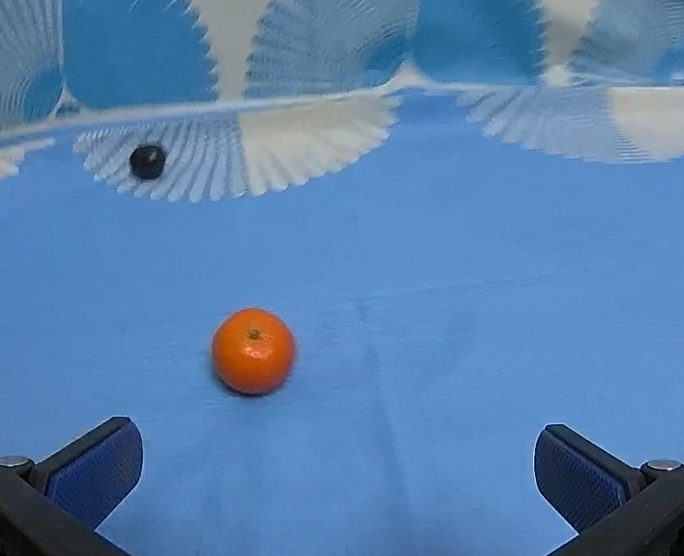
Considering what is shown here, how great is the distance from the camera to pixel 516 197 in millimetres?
378

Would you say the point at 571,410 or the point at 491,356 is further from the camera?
the point at 491,356

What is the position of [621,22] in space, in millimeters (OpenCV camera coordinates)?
(265, -243, 496)

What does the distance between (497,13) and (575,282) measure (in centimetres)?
28.7

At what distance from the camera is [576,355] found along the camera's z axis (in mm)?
272

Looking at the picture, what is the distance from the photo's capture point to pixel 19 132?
46.8 cm

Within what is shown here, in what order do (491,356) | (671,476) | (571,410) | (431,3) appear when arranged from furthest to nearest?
1. (431,3)
2. (491,356)
3. (571,410)
4. (671,476)

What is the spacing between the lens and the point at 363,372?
10.76 inches

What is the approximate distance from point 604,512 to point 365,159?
1.148 ft

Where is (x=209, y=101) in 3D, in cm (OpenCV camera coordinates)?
(-11.2, -15.0, 49.2)

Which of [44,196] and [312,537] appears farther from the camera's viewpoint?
[44,196]

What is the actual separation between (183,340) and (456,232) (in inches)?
6.59

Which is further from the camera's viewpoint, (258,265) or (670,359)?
(258,265)

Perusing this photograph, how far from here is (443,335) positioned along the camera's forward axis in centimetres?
28.8

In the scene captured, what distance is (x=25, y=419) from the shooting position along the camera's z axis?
0.255 m

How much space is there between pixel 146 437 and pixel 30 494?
180mm

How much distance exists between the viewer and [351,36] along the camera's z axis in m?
0.482

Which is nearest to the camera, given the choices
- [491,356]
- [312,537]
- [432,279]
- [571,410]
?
[312,537]

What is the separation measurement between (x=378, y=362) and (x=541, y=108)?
303 millimetres

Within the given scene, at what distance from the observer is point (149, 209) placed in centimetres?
38.7

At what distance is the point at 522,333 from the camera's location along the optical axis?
0.287 metres

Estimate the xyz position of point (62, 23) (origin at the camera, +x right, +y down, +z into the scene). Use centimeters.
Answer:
(-23.2, -21.3, 43.6)
